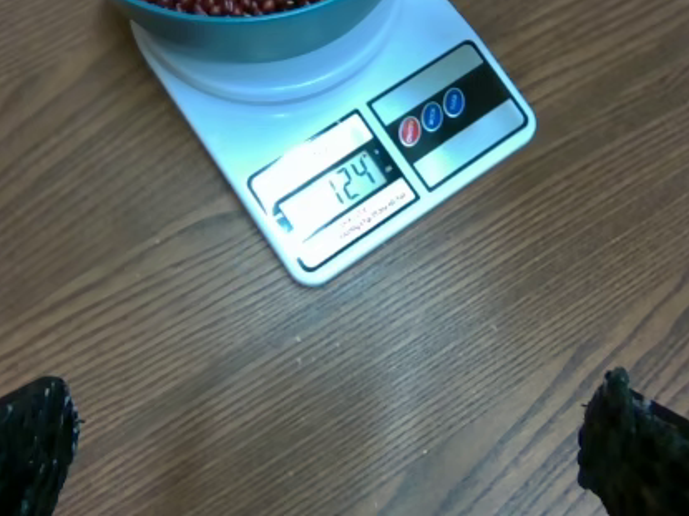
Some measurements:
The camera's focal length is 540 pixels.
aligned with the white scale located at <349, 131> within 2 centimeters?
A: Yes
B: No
A
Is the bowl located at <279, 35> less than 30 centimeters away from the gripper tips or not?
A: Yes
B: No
A
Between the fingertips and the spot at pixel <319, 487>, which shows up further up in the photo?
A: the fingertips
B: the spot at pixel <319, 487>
A
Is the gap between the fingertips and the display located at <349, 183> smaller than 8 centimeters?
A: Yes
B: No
B
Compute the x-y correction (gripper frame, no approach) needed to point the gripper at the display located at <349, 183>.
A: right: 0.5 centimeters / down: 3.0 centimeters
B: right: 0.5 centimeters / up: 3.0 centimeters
A
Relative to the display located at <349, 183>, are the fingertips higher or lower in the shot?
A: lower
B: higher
A
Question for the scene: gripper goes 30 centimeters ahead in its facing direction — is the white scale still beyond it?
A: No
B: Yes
A
